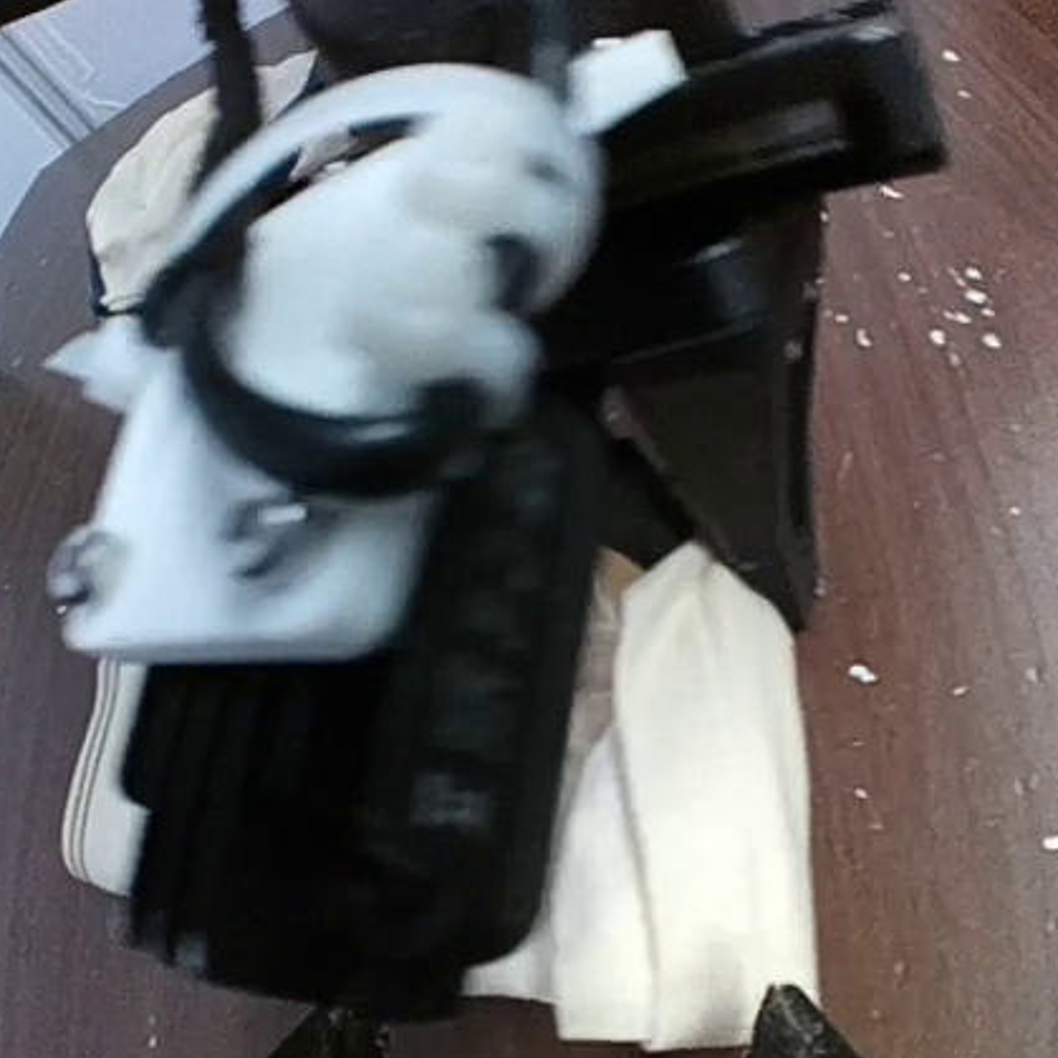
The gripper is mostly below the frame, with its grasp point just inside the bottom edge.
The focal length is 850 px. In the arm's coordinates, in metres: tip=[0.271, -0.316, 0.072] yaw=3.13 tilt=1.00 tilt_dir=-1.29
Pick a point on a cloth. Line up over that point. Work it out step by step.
Cloth: at (677, 912)
Going straight down, the gripper lands at: (562, 1031)
Error right in the picture: about 0.009 m
Error up in the picture: about 0.016 m
Picture right, in the arm's axes = (cos(yaw), sin(yaw)) = (cos(3.13), sin(3.13)) = (-1.000, 0.012)
Picture up, in the arm's axes = (-sin(yaw), cos(yaw)) = (-0.012, -1.000)
Move = error right * picture right + error up * picture up = 0.009 * (-1.000, 0.012) + 0.016 * (-0.012, -1.000) = (-0.009, -0.016) m
Goal = tip + move = (0.271, -0.316) + (-0.009, -0.016) = (0.262, -0.332) m
Distance to move = sqrt((-0.009)^2 + (-0.016)^2) = 0.018 m
Already lined up (within 0.02 m)? 0.018 < 0.02, so yes
